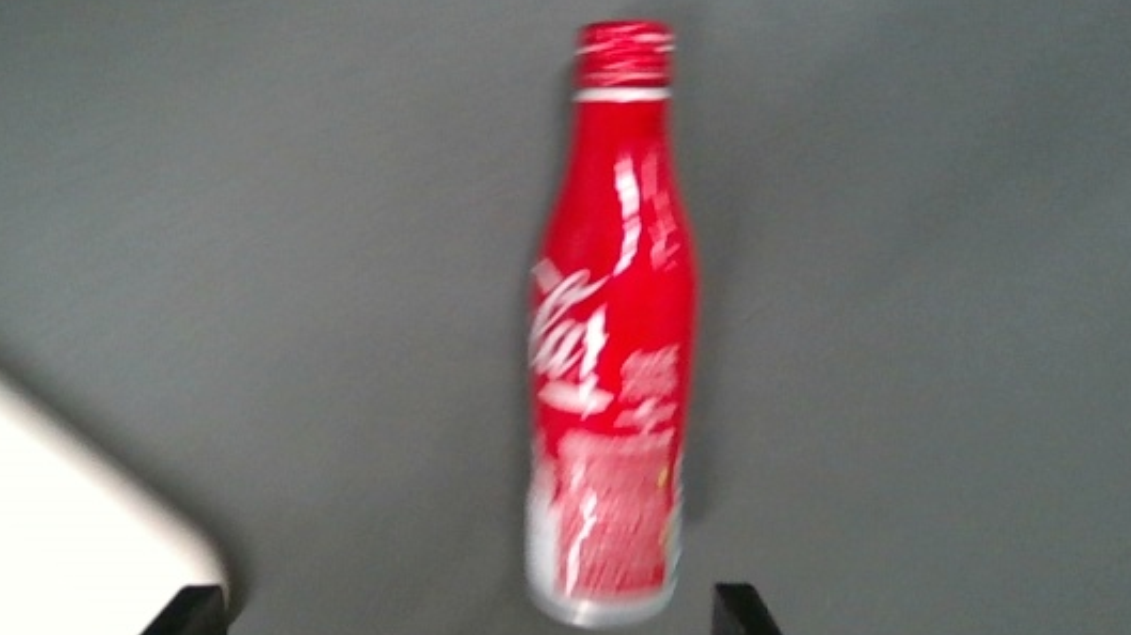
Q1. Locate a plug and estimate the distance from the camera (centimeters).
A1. Not found.

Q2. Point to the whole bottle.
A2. 614,326

